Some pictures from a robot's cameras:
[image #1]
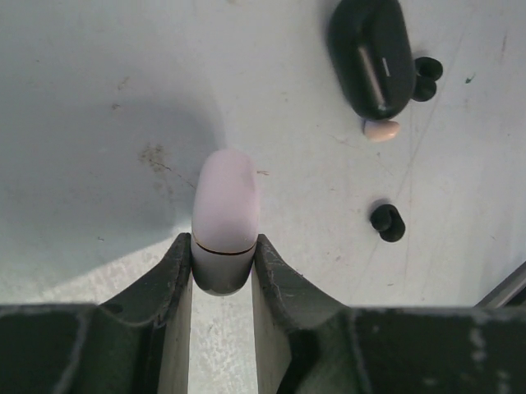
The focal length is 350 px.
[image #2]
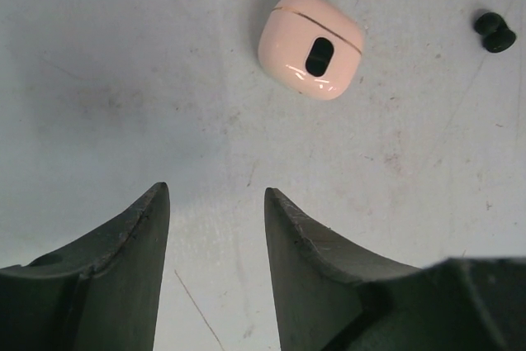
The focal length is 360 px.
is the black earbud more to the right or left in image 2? right
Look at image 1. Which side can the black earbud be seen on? right
